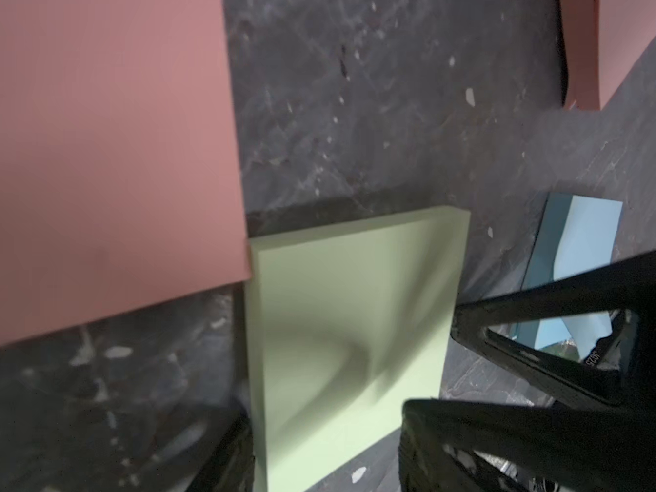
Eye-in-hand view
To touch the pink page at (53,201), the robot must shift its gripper five centimetres to the left, seven centimetres up and one centimetre back.
